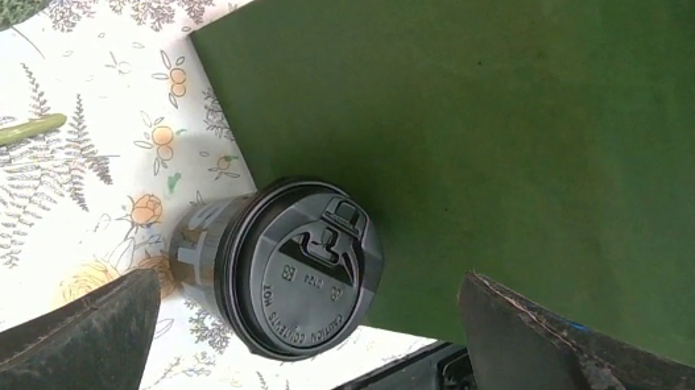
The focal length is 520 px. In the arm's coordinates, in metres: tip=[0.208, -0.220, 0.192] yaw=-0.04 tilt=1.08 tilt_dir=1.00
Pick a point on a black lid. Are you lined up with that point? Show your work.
Black lid: pixel (300, 264)
Spot straight below the gripper: (91, 251)
Error right in the image ≈ 0.056 m
Error up in the image ≈ -0.003 m
Image right, in the arm's axes = (cos(yaw), sin(yaw)) = (cos(-0.04), sin(-0.04)) = (0.999, -0.040)
Image up, in the arm's axes = (-sin(yaw), cos(yaw)) = (0.040, 0.999)
Move = error right × image right + error up × image up = 0.056 × (0.999, -0.040) + (-0.003) × (0.040, 0.999) = (0.056, -0.005) m
Goal = tip + move = (0.208, -0.220) + (0.056, -0.005) = (0.264, -0.225) m
Length of the move = √(0.056² + (-0.005)²) = 0.056 m
Lined up (within 0.02 m)? 0.056 ≥ 0.02, so no
